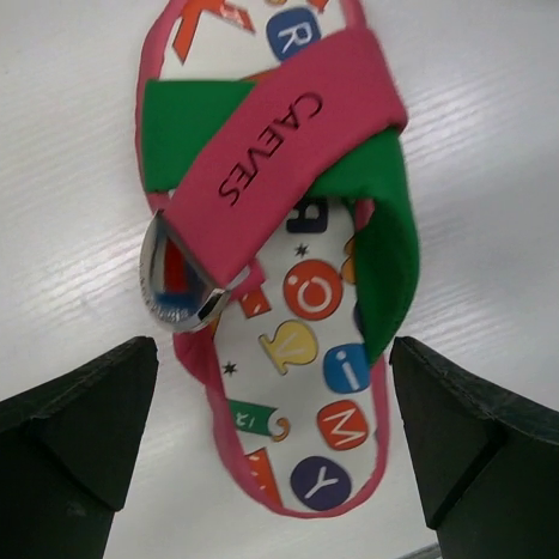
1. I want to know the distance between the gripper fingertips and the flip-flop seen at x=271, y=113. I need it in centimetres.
7.8 cm
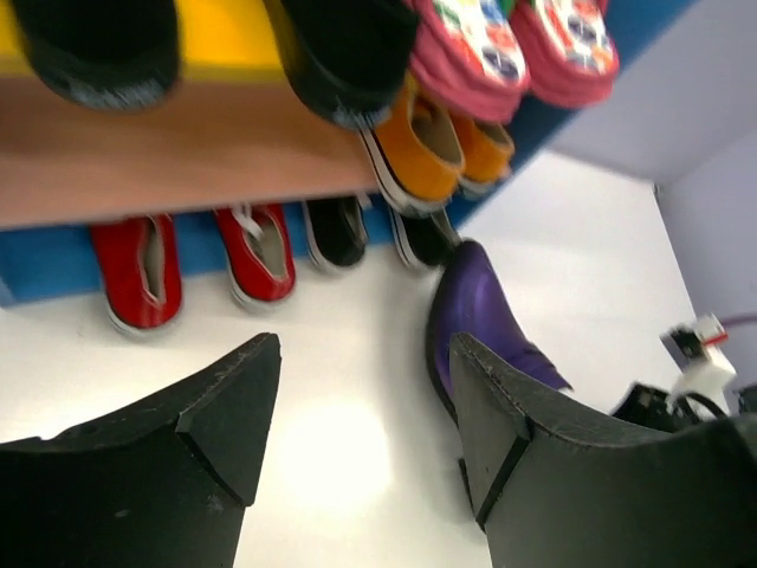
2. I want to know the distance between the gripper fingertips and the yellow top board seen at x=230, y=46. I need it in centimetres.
19.8 cm
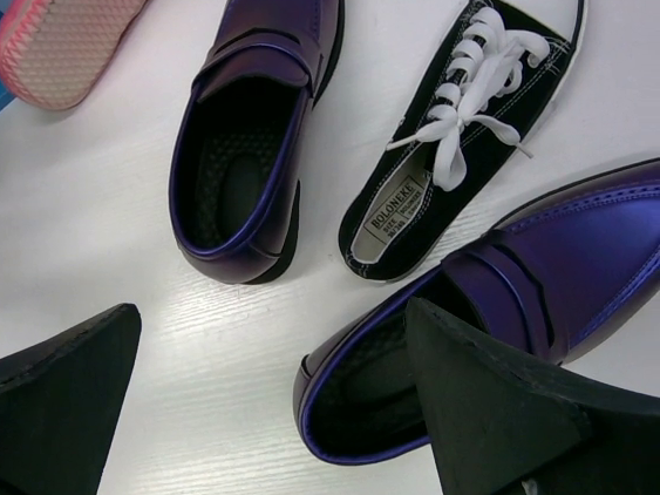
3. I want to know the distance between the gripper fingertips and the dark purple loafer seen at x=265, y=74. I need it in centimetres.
17.6 cm
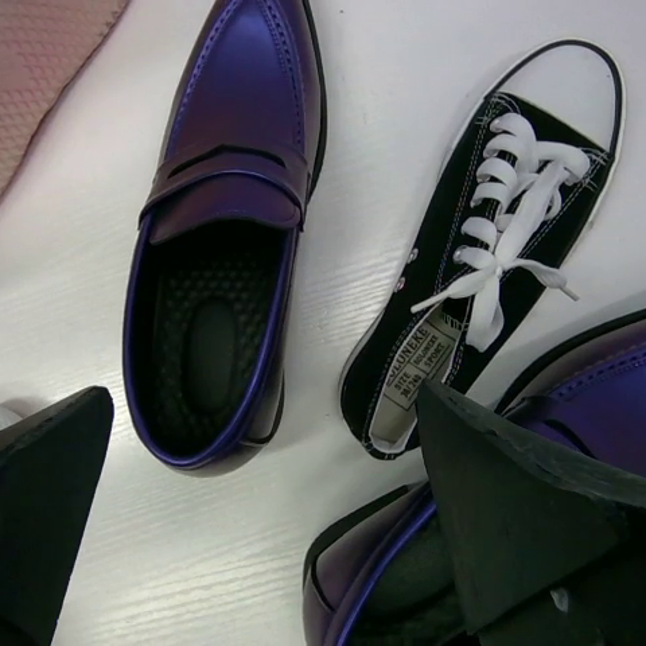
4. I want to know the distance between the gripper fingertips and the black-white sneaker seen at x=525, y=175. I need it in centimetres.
19.2 cm
